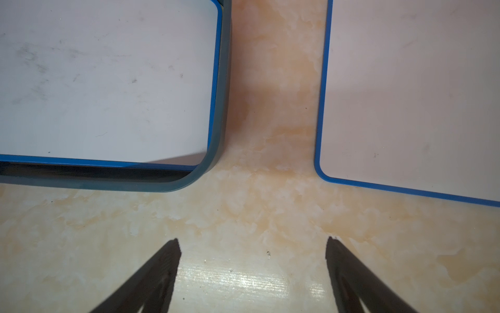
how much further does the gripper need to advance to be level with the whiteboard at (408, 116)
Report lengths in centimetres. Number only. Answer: 14.7
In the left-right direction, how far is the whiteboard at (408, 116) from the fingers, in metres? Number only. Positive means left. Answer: -0.192
